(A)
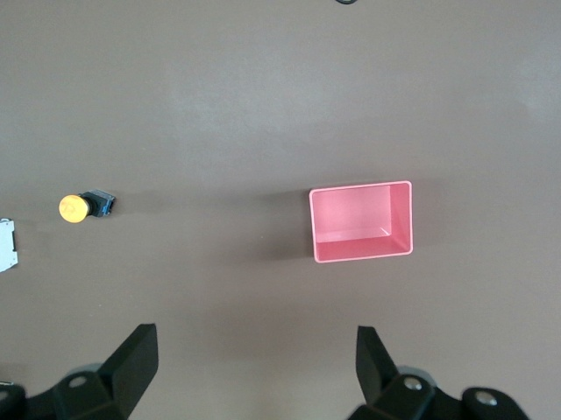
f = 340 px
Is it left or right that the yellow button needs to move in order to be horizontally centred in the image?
right

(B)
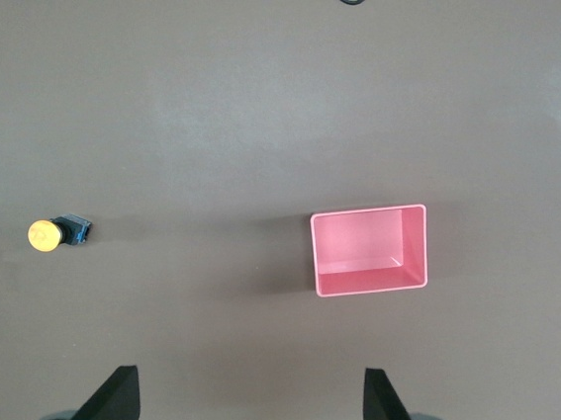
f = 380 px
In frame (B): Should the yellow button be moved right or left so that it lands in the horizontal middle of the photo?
right

